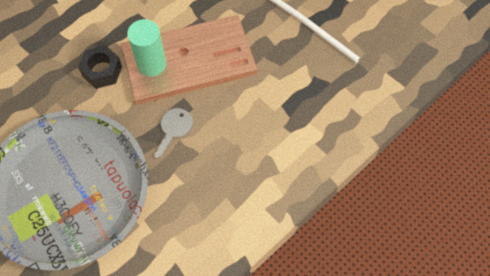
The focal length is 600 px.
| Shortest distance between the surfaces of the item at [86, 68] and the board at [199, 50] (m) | 0.004 |
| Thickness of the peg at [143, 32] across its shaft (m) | 0.026 |
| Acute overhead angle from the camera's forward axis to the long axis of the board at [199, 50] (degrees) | 73 |
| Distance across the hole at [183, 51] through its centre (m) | 0.009 |
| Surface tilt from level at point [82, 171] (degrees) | 0 |
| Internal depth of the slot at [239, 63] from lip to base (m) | 0.003 |
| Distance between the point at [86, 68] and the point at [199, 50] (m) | 0.102 |
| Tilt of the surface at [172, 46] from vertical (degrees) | 90 |
